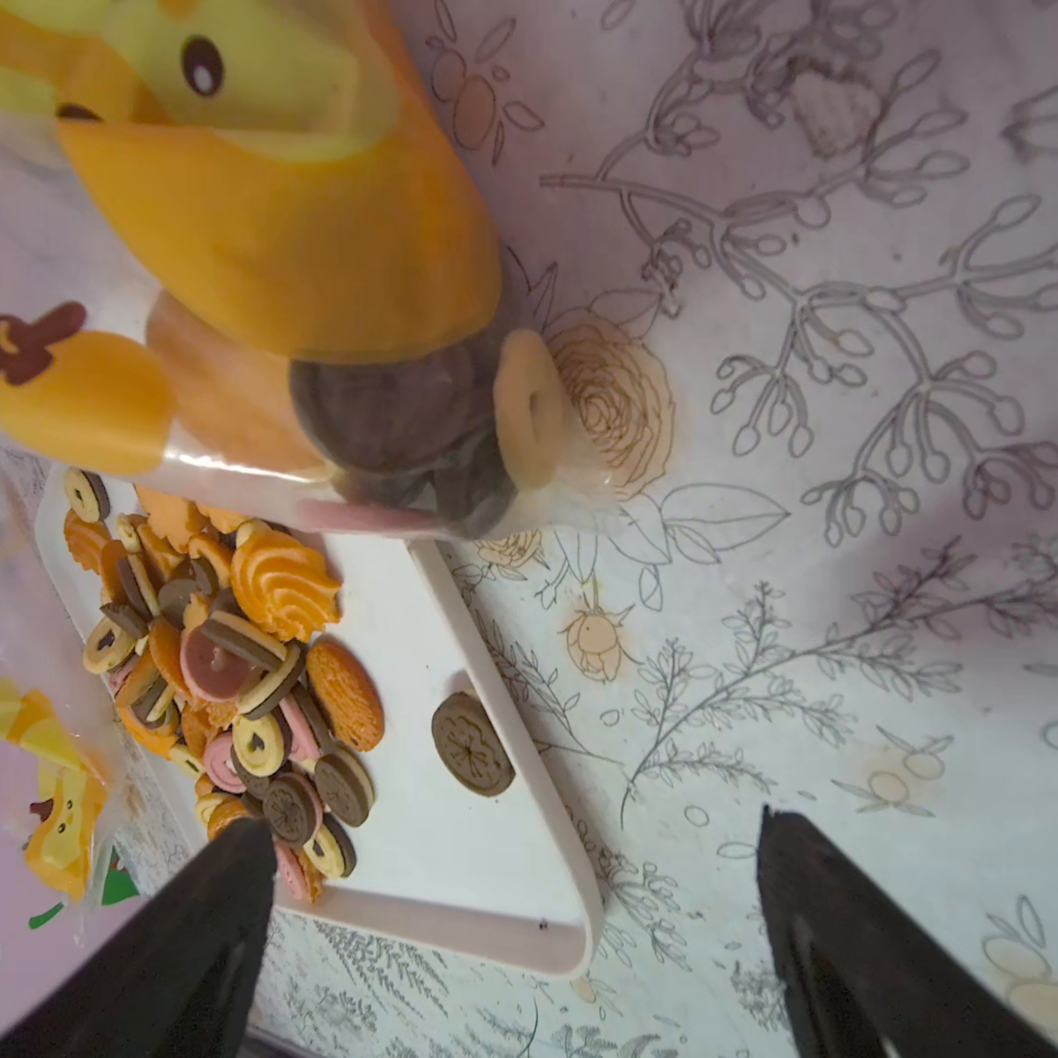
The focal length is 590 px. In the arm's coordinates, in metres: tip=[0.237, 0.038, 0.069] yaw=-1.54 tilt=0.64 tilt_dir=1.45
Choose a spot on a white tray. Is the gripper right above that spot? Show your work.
White tray: at (473, 875)
Going straight down, the gripper lands at: (673, 664)
Gap right in the picture ≈ -0.068 m
Gap up in the picture ≈ -0.116 m
Picture right, in the arm's axes = (cos(yaw), sin(yaw)) = (cos(-1.54), sin(-1.54)) = (0.031, -1.000)
Picture up, in the arm's axes = (-sin(yaw), cos(yaw)) = (1.000, 0.031)
Move = gap right × picture right + gap up × picture up = -0.068 × (0.031, -1.000) + (-0.116) × (1.000, 0.031) = (-0.118, 0.064) m
Goal = tip + move = (0.237, 0.038) + (-0.118, 0.064) = (0.119, 0.102) m
Distance to move = √((-0.118)² + 0.064²) = 0.134 m
Lined up (within 0.02 m)? 0.134 ≥ 0.02, so no
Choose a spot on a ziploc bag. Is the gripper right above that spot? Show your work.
Ziploc bag: at (121, 233)
Going straight down, the gripper lands at: (673, 664)
Gap right in the picture ≈ -0.067 m
Gap up in the picture ≈ 0.087 m
Picture right, in the arm's axes = (cos(yaw), sin(yaw)) = (cos(-1.54), sin(-1.54)) = (0.031, -1.000)
Picture up, in the arm's axes = (-sin(yaw), cos(yaw)) = (1.000, 0.031)
Move = gap right × picture right + gap up × picture up = -0.067 × (0.031, -1.000) + 0.087 × (1.000, 0.031) = (0.085, 0.070) m
Goal = tip + move = (0.237, 0.038) + (0.085, 0.070) = (0.322, 0.108) m
Distance to move = √(0.085² + 0.070²) = 0.110 m
Lined up (within 0.02 m)? 0.110 ≥ 0.02, so no
